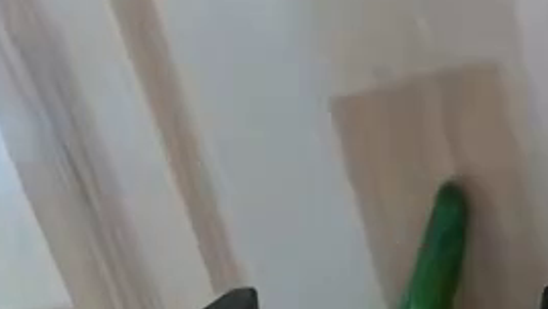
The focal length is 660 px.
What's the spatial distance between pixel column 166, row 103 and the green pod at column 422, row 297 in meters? 0.075 metres
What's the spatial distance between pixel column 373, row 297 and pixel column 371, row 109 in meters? 0.046 metres
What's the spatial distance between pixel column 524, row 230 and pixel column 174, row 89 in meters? 0.086 metres
